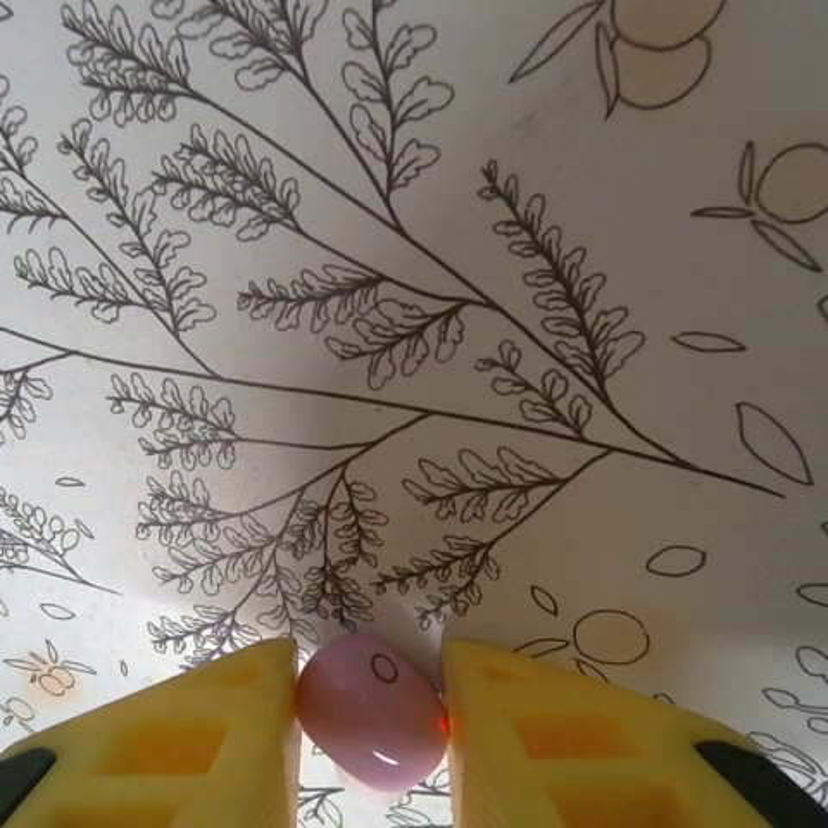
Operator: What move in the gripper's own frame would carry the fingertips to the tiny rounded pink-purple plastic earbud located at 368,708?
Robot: 0.1 cm to the left, then 0.0 cm down, then 0.6 cm back
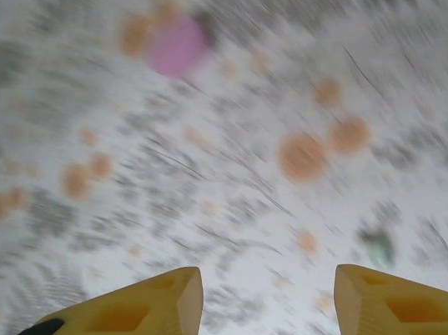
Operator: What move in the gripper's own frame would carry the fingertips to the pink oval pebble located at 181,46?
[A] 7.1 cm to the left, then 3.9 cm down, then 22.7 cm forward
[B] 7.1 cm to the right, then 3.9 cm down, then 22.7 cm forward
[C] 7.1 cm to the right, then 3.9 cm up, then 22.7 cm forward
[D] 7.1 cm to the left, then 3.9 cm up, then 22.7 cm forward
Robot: D
